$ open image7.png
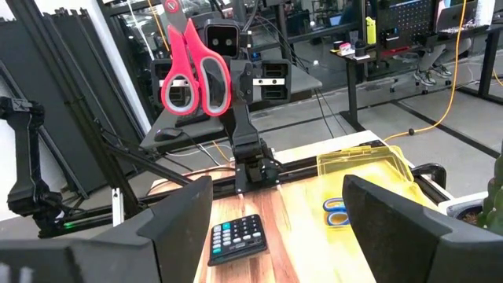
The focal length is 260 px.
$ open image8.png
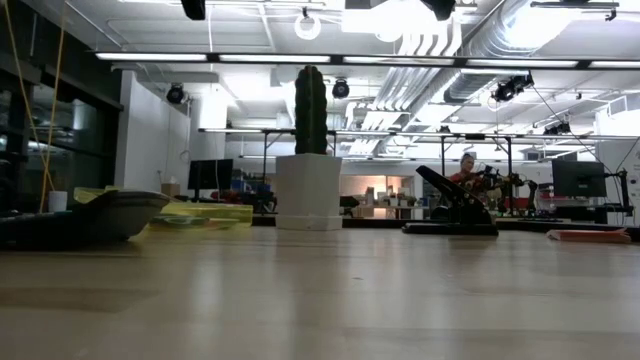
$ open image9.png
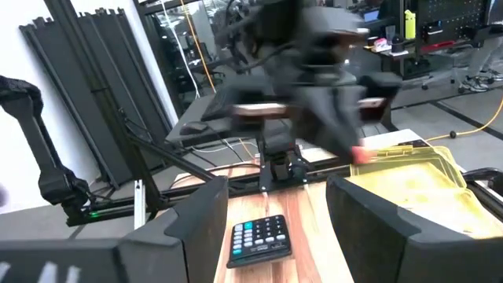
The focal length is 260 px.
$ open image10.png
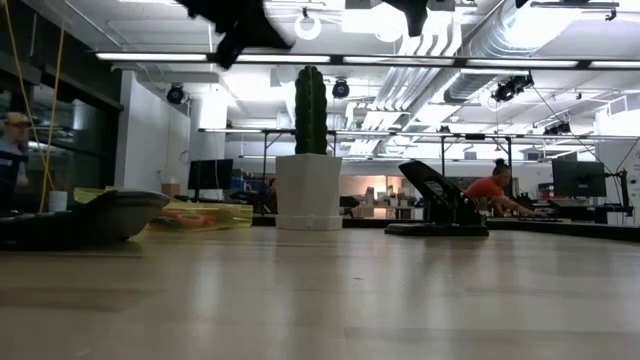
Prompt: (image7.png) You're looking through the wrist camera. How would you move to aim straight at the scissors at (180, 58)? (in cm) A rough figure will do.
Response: Needs 8 centimeters to the left and 4 centimeters up to point at the scissors at (180, 58).

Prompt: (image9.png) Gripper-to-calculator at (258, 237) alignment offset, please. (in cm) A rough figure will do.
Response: Translate 1 centimeter to the left and 30 centimeters down.

